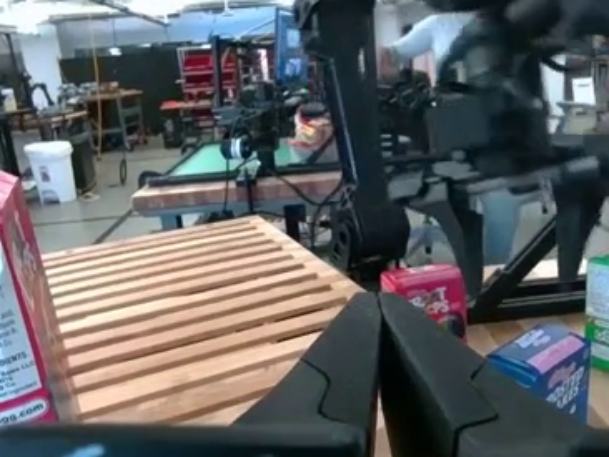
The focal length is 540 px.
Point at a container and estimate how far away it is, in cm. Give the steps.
Position in the image: (47, 153)
Opposite edges: (33, 174), (73, 170)
Size in pixels = sqrt((73 - 33)^2 + (174 - 170)^2) = 40 px
True size: about 33.4 cm
Distance = focal length * true size / size in pixels = 540 * 33.4 / 40 = 450.9 cm
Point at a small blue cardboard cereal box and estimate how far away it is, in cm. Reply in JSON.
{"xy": [541, 359], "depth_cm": 35.5}
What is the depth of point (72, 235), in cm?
374.7
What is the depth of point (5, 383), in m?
0.171
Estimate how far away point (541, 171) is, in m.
0.363
